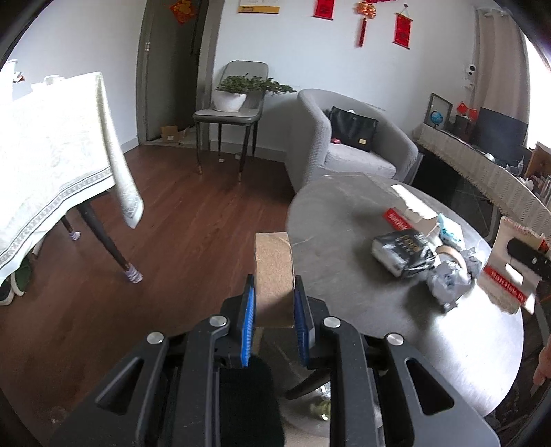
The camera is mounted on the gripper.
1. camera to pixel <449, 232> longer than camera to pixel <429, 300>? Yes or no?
yes
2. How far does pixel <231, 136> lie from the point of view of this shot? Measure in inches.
It's 64.7 inches away.
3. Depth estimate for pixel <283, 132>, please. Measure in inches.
It's about 61.2 inches away.
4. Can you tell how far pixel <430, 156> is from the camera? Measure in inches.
Roughly 46.7 inches.
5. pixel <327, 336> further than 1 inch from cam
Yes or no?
yes
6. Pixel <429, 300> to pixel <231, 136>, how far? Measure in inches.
The distance is about 70.0 inches.
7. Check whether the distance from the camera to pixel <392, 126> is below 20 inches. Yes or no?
no
